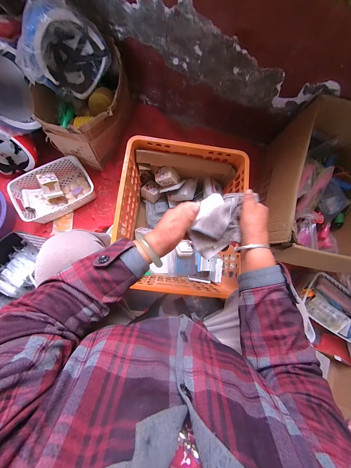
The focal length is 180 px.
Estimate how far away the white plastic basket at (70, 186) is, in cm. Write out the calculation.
Endpoints: (15, 208), (87, 174)
Actual size ~ 34.3 cm
Size in the image = sqrt((87 - 15)**2 + (208 - 174)**2) = 80 px
Depth = focal length * actual size / size in the image = 180 * 34.3 / 80 = 77.2 cm
